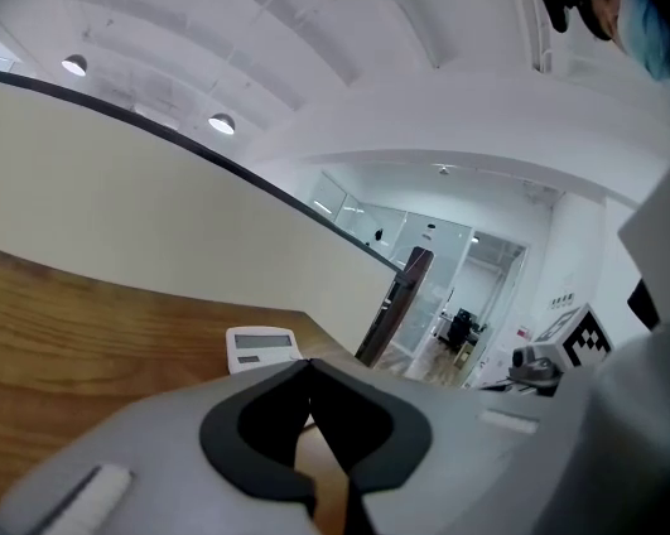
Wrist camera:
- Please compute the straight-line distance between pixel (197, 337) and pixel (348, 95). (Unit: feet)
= 12.1
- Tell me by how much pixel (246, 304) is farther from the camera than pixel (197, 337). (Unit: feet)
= 0.6
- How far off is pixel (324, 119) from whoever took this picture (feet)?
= 9.0
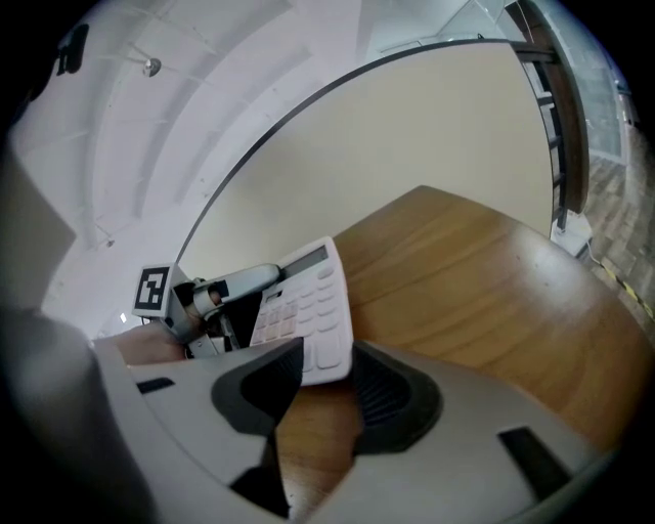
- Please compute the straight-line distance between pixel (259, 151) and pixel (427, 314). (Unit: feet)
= 1.2
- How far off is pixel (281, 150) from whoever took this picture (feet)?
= 0.8
